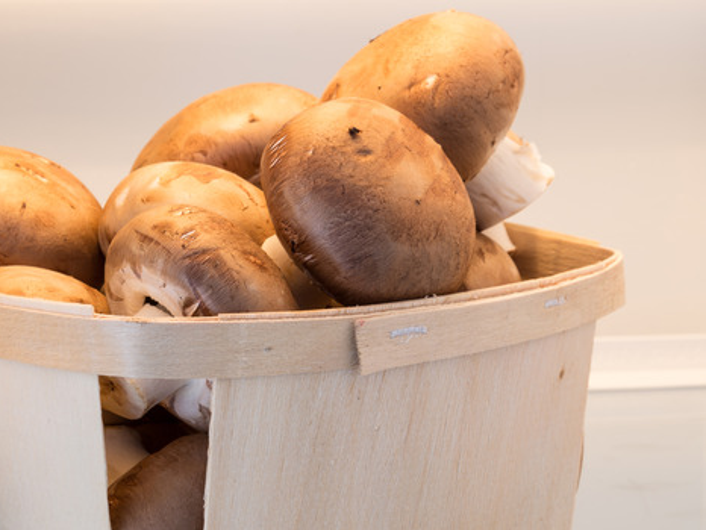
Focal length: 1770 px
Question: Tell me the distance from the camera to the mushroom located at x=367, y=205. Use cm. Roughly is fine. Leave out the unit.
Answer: 40

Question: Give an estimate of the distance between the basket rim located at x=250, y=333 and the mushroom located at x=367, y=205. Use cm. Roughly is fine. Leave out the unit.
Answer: 5

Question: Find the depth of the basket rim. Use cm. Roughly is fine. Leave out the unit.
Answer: 38

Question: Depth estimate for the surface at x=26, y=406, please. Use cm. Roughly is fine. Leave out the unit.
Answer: 40

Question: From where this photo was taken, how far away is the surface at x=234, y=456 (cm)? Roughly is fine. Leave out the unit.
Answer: 39

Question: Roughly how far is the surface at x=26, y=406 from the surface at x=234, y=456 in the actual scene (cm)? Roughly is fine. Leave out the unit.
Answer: 5

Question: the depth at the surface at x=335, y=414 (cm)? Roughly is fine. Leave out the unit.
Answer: 40

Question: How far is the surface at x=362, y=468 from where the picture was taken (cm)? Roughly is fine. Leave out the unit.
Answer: 40

